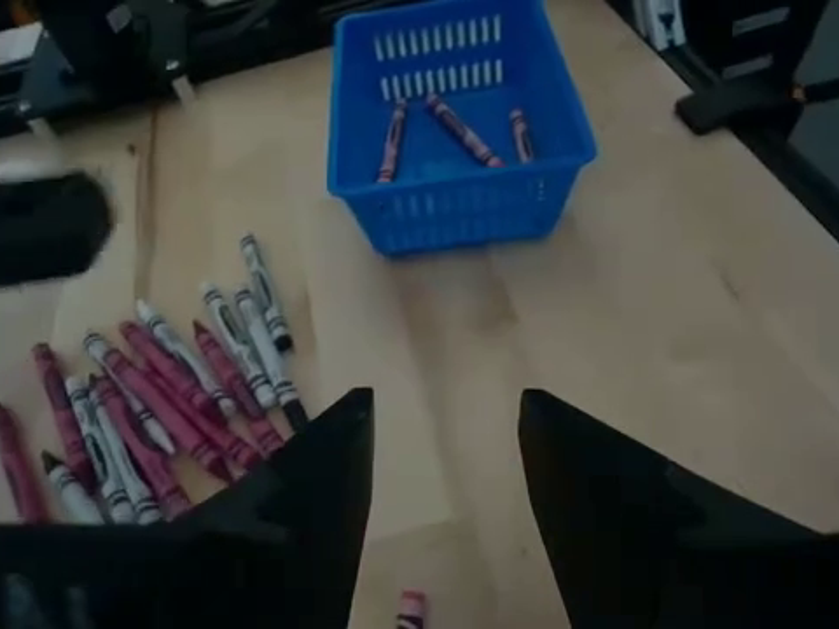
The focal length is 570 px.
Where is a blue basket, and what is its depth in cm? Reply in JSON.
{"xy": [469, 51], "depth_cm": 33.8}
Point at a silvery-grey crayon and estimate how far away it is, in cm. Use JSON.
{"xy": [231, 334], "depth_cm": 26.7}
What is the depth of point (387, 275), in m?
0.283
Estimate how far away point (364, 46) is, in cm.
32.9
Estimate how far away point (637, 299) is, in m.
0.252
